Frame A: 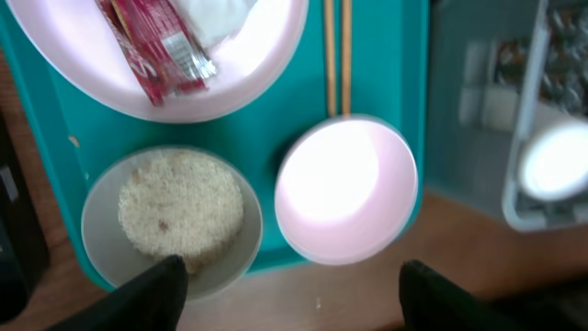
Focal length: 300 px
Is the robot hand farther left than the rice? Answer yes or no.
no

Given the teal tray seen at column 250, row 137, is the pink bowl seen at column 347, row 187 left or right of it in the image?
right

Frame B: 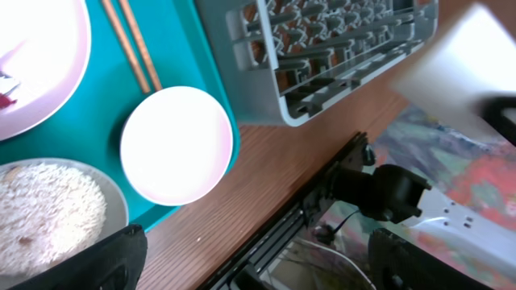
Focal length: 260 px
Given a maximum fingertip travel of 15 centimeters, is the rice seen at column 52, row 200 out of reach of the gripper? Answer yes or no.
yes

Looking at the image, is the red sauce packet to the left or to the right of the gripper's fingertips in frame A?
left

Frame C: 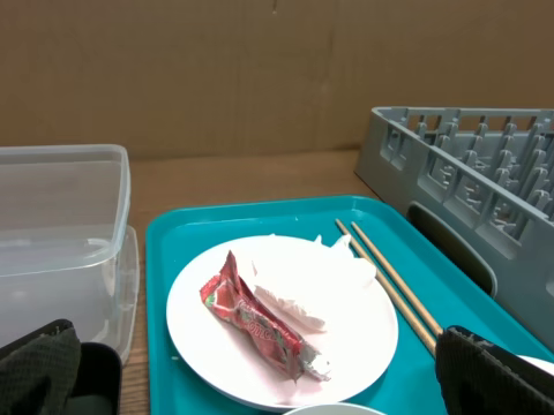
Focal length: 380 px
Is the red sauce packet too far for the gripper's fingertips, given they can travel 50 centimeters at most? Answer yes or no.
no

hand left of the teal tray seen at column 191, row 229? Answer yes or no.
no

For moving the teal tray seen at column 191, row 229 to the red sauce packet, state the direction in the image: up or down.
down

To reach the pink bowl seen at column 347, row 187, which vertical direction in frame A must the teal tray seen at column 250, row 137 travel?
down

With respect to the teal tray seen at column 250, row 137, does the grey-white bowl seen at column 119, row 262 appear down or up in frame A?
down

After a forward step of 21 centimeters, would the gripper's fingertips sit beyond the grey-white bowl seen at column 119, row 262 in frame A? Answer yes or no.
yes

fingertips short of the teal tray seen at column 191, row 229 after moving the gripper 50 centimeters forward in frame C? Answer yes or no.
no

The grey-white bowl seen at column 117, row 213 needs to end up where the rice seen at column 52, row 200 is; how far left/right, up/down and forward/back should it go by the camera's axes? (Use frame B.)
4.7 centimeters left, 1.5 centimeters up, 1.7 centimeters back

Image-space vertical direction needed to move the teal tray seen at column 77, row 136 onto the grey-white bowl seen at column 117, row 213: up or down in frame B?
down

